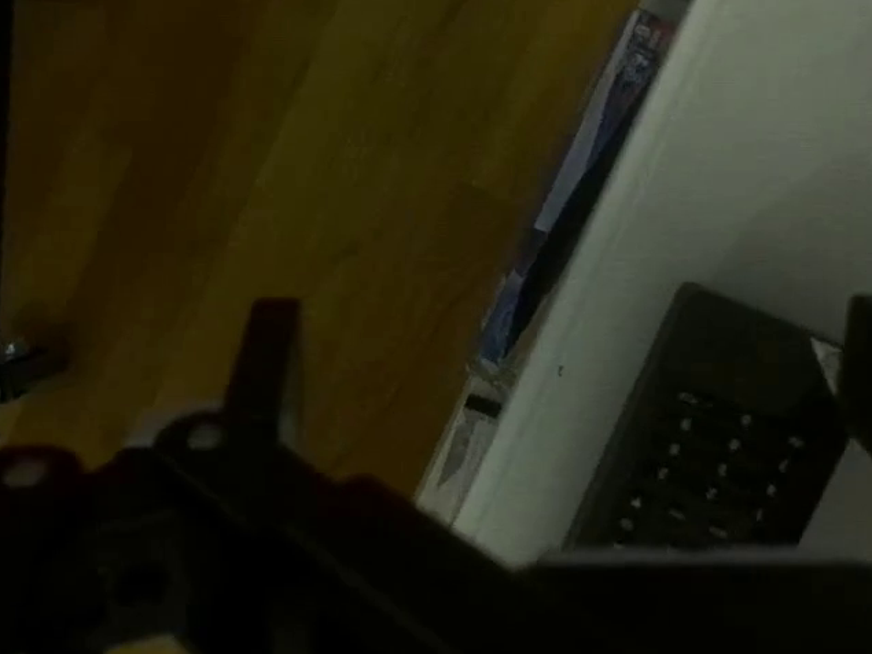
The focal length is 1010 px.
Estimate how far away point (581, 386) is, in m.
0.291
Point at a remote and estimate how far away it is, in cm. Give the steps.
Pixel: (698, 430)
Endpoints: (626, 409), (820, 496)
Size in the image = sqrt((820 - 626)**2 + (496 - 409)**2) = 213 px
True size ~ 5.7 cm
Distance from the camera = focal length * true size / size in the image = 1010 * 5.7 / 213 = 27.0 cm
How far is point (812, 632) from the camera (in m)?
0.086
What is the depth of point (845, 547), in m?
0.293
